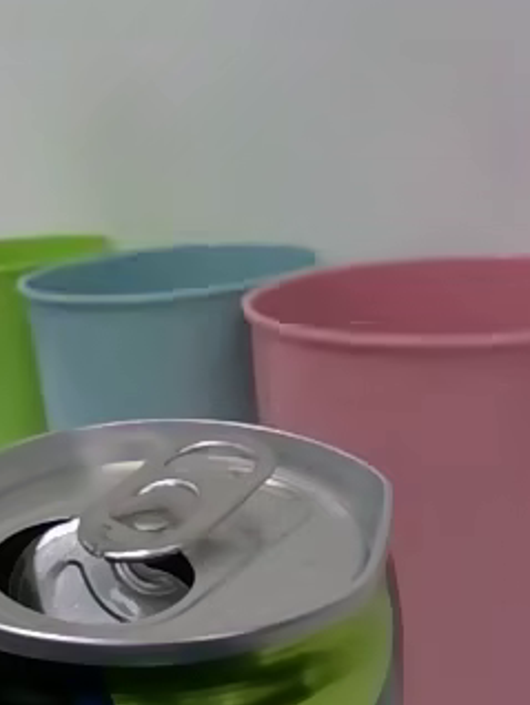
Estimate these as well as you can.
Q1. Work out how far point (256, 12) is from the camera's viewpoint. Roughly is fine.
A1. Around 52 centimetres.

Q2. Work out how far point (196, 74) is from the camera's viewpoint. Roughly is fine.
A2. Around 56 centimetres.

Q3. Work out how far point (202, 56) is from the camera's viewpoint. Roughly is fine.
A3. Around 56 centimetres.

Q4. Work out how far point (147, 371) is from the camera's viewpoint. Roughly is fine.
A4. Around 41 centimetres.

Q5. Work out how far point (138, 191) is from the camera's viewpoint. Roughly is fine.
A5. Around 62 centimetres.

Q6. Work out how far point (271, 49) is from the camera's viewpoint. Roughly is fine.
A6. Around 52 centimetres.

